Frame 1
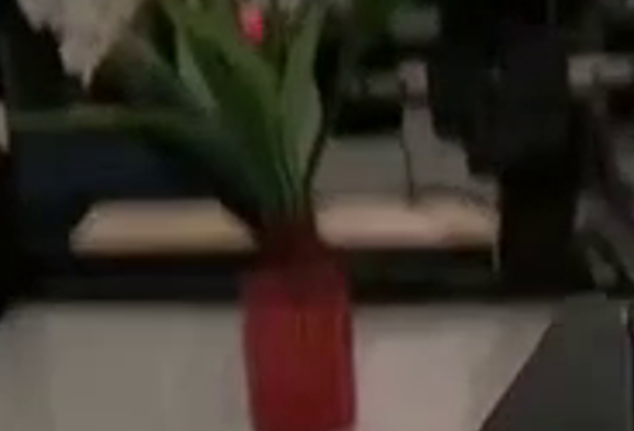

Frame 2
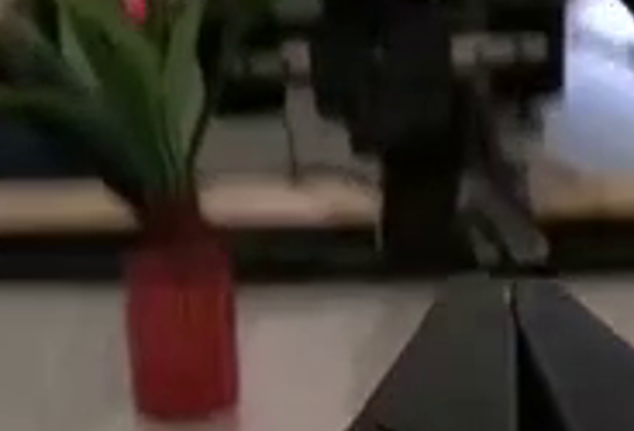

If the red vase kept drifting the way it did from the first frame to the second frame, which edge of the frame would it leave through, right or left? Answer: left
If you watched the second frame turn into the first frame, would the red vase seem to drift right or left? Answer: right
